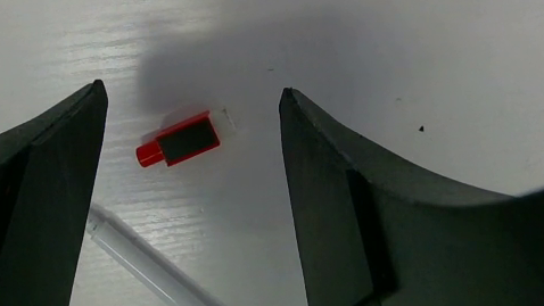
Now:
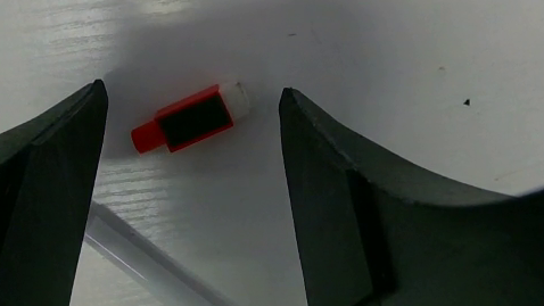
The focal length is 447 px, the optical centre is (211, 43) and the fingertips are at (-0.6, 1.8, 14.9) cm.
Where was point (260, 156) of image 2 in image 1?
[246, 170]
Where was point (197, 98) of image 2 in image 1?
[191, 121]
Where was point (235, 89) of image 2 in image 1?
[221, 114]
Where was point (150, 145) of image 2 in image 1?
[152, 160]
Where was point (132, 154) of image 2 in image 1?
[136, 168]
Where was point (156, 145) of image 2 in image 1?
[156, 160]
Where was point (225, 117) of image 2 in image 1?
[213, 138]
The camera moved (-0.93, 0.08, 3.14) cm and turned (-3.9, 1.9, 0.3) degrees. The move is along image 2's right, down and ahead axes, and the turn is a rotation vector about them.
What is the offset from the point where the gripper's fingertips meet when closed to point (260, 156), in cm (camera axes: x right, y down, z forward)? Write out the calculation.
In image 1: (246, 170)
Lens distortion: small
Without the rotation = (246, 170) rotated by (3.9, -1.9, -0.3) degrees = (231, 137)
Shift in x = 231 - 260 = -29 px
Pixels from centre = 231 - 211 = 20 px
Depth = (focal length * move right - pixels from centre * move ahead) / shift = (447 * (-0.93) - 20 * 3.14) / (-29) = (-415.71 - 62.8) / (-29) = -478.51 / (-29) = 16.5 cm
Right of the camera = (x - centre x) * depth / focal length = (260 - 211) * 16.5 / 447 = 1.8 cm
Down from the camera = (y - centre y) * depth / focal length = (156 - 43) * 16.5 / 447 = 4.2 cm
From the fingertips = (right, down, depth) - fingertips = (1.8, 4.2, 16.5) - (-0.6, 1.8, 14.9) = (2.4, 2.4, 1.6) cm
If I closed now, would that point be between the fingertips? no
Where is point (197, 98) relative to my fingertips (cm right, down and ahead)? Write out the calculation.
In image 1: (191, 121)
Lens distortion: small
Without the rotation = (191, 121) rotated by (3.9, -1.9, -0.3) degrees = (177, 90)
Shift in x = 177 - 197 = -20 px
Pixels from centre = 177 - 211 = -34 px
Depth = (focal length * move right - pixels from centre * move ahead) / shift = (447 * (-0.93) - (-34) * 3.14) / (-20) = (-415.71 - (-106.76)) / (-20) = -308.95 / (-20) = 15.4 cm
Right of the camera = (x - centre x) * depth / focal length = (197 - 211) * 15.4 / 447 = -0.5 cm
Down from the camera = (y - centre y) * depth / focal length = (98 - 43) * 15.4 / 447 = 1.9 cm
From the fingertips = (right, down, depth) - fingertips = (-0.5, 1.9, 15.4) - (-0.6, 1.8, 14.9) = (0.1, 0.1, 0.5) cm
If I closed now, would that point be between the fingertips? yes
